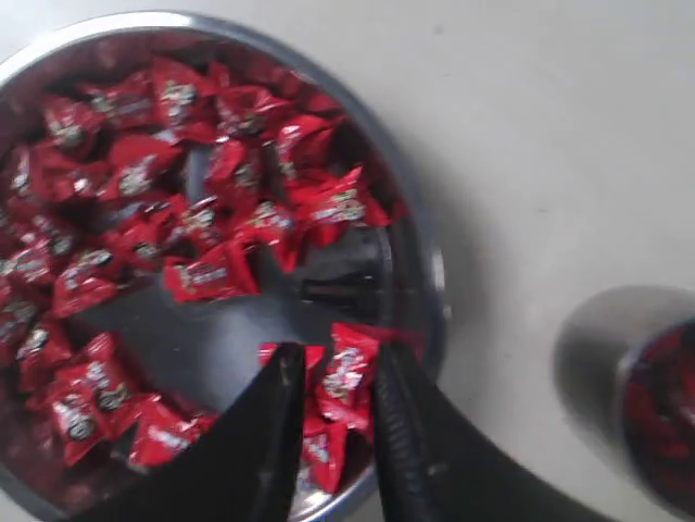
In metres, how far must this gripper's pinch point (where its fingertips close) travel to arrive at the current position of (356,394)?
0.116

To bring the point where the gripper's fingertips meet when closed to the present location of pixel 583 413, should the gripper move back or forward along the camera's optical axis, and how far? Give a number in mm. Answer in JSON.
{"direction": "forward", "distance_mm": 68}

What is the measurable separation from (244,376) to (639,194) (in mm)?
197

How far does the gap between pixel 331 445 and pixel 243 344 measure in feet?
0.210

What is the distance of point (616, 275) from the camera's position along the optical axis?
0.781 ft

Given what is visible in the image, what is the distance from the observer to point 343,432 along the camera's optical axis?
0.224m

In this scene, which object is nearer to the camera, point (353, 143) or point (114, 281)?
point (353, 143)

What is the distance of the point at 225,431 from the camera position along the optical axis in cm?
8.0

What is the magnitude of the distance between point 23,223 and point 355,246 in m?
0.145

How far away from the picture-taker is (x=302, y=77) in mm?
220

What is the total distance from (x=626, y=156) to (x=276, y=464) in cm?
22.2

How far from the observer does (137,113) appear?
0.244 meters

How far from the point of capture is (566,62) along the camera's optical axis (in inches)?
9.49

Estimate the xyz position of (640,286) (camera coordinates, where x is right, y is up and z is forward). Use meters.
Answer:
(0.129, -0.021, 0.237)

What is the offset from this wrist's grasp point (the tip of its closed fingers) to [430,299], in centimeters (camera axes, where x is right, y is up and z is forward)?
(3.4, 0.8, 8.8)

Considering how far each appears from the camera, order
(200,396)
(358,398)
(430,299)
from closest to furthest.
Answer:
(430,299), (358,398), (200,396)

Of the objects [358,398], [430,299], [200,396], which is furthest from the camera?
[200,396]

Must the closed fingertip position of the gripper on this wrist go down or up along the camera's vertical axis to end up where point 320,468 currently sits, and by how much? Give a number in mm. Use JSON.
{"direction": "down", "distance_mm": 63}

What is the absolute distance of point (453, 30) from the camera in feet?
0.810

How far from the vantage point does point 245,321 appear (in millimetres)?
255

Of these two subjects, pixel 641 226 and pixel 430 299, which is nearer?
pixel 430 299

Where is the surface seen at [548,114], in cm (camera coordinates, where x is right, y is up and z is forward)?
(9.1, 5.5, 24.2)

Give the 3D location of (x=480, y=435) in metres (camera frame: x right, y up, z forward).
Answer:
(0.020, -0.030, 0.081)

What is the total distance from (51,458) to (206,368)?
0.258 feet

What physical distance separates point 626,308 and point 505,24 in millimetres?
135

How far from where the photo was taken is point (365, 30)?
25.2 cm

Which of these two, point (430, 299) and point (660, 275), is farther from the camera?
point (660, 275)
